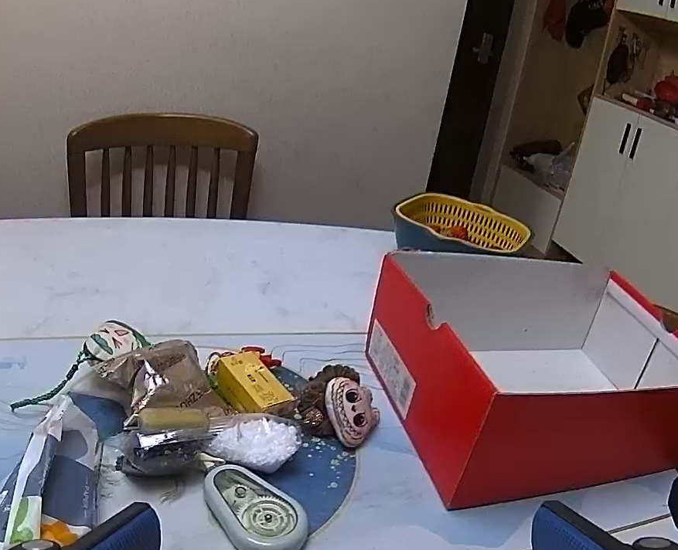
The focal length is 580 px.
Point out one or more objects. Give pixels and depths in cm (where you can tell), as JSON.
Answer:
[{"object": "grey-green correction tape", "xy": [256, 511], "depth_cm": 34.8}, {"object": "tissue pack", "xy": [44, 484], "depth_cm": 28.9}, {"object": "yellow box", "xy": [254, 383], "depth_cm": 44.4}, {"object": "yellow basket", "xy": [463, 225]}]

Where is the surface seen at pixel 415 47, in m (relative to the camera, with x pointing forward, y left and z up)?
(1.462, -0.199, 0.617)

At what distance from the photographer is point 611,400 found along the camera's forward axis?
378mm

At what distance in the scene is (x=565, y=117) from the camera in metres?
3.197

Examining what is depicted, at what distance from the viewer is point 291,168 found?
1.521m

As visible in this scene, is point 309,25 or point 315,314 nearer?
point 315,314

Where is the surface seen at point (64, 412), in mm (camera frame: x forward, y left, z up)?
(323, 171, -80)

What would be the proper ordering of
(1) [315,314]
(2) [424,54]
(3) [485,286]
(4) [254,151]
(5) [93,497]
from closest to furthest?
(5) [93,497], (3) [485,286], (1) [315,314], (4) [254,151], (2) [424,54]

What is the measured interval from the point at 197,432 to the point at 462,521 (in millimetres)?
199

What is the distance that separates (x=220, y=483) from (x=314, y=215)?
1271 mm

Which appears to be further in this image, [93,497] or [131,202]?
[131,202]

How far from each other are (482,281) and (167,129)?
98.2cm

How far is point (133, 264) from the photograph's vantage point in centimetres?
66.4

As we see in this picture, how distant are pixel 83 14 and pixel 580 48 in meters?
2.800

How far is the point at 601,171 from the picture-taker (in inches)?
98.80

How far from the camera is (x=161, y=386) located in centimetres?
40.3

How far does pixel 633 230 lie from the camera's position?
91.40 inches

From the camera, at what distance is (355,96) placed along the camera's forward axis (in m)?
1.480
